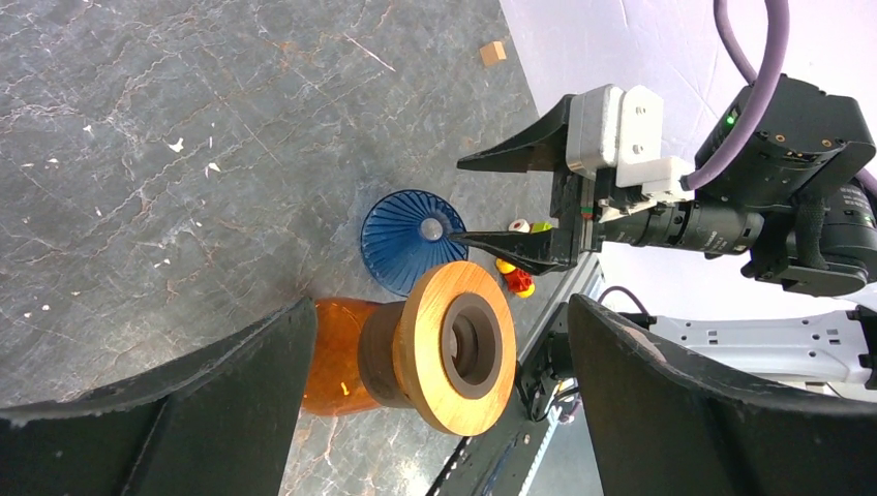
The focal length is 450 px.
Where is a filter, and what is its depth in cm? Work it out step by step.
Location: (412, 219)
Edges: (366, 265), (454, 210)
Apparent span = sqrt((454 - 366)^2 + (265 - 210)^2) = 104 px
Real span: about 8.9 cm
Depth = focal length * real span / apparent span = 450 * 8.9 / 104 = 38.5 cm
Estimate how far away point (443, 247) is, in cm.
38.2
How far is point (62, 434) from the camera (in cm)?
5.1
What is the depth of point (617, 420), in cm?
10.6
